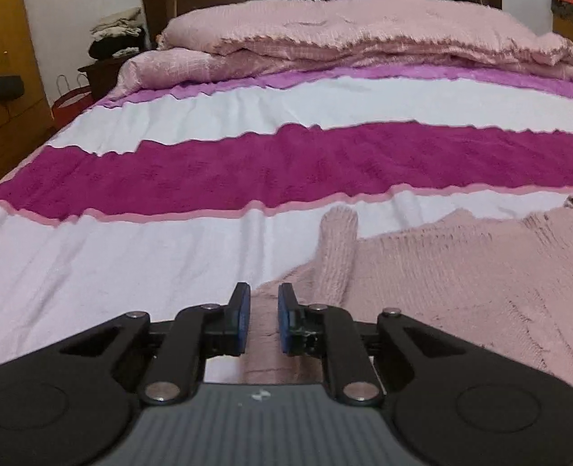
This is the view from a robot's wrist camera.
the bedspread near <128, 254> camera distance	263 mm
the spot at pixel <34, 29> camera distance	1510 mm
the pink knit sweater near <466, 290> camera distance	189 mm
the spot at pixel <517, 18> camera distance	1429 mm
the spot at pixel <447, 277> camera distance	199 mm
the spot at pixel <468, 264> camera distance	209 mm
